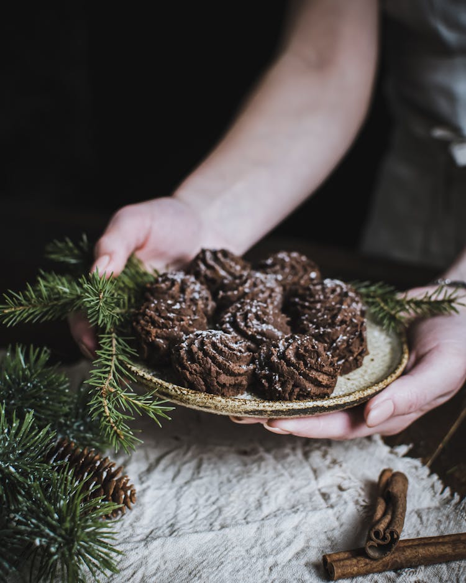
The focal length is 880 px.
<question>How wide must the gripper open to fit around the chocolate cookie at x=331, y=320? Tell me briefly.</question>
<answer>Maybe 0.046 m.</answer>
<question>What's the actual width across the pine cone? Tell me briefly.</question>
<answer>That'd be about 0.033 m.</answer>
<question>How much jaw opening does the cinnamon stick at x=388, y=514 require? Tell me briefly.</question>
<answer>Approximately 0.021 m.</answer>
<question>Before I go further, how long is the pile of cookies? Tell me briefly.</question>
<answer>It comes to about 0.171 m.</answer>
